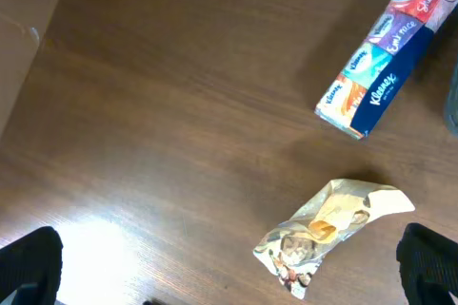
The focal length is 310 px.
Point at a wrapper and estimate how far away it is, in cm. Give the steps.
Pixel: (352, 201)
Endpoints: (273, 274), (384, 185)
Span in the image = sqrt((384 - 273)^2 + (274 - 185)^2) = 142 px
Physical span ≈ 17.2 cm
Depth = focal length * physical span / span in the image = 310 * 17.2 / 142 = 37.5 cm
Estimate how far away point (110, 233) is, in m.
0.480
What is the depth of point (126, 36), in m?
0.523
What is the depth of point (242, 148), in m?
0.461
